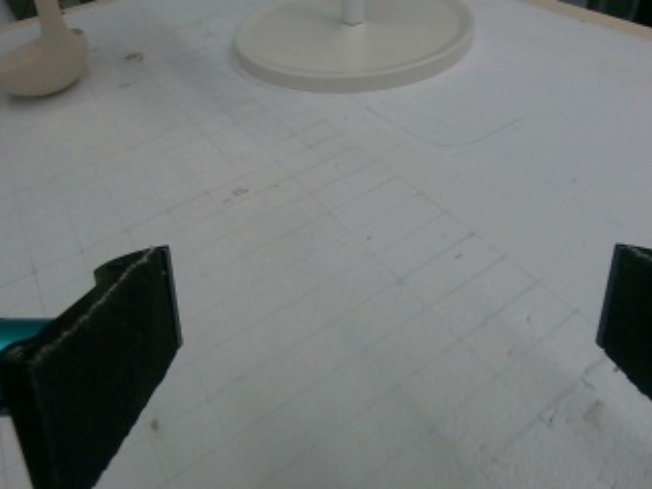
Estimate how far from the lens the point at (322, 33) is. Answer in a sentence.
=> The depth is 37.9 cm.
Give me the depth of the wooden spoon seen at (35, 64). Answer in a sentence.
=> The camera is 35.4 cm from the wooden spoon seen at (35, 64).
Please give distance of the wooden spoon seen at (35, 64) from the point at (345, 410). Answer in a sentence.
=> They're about 36.6 cm apart.
What's the camera depth reading for the point at (644, 457)? Tell me briefly.
=> Looks like 14.0 cm.
From the point at (406, 121), how far is the point at (644, 457)? Tell me briefly.
=> approx 22.0 cm
